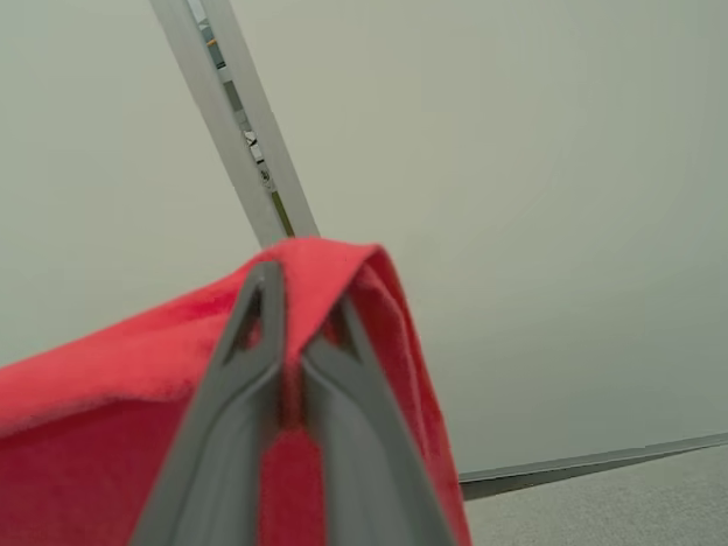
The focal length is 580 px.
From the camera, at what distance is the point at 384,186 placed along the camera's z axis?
27.27 inches

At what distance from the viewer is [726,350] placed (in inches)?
31.85

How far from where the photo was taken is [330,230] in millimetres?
712

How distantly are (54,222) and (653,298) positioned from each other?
764 millimetres

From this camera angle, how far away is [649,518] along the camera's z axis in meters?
0.499

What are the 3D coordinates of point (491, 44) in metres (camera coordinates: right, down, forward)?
(0.133, -0.240, 0.614)

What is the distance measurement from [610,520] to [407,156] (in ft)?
1.310

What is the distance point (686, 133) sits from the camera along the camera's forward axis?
665mm

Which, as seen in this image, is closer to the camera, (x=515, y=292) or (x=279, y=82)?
(x=279, y=82)

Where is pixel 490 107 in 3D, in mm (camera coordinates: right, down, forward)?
(138, -182, 648)

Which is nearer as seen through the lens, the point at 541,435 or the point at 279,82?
the point at 279,82

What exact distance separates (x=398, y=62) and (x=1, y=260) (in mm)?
580

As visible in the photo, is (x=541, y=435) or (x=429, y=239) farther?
(x=541, y=435)

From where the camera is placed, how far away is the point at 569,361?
0.818 m

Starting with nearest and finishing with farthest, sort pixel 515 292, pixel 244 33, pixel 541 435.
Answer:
pixel 244 33
pixel 515 292
pixel 541 435

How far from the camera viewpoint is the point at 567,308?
0.777 meters

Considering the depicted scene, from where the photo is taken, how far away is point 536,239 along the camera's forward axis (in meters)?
0.729

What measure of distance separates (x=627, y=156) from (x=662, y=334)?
0.825 feet

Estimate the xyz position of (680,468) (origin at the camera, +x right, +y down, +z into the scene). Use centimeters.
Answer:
(26.4, 16.4, 53.9)

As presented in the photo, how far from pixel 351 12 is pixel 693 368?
630 millimetres

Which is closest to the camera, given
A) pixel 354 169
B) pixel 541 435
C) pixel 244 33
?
pixel 244 33

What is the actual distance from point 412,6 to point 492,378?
1.636 ft

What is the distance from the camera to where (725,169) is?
2.248ft
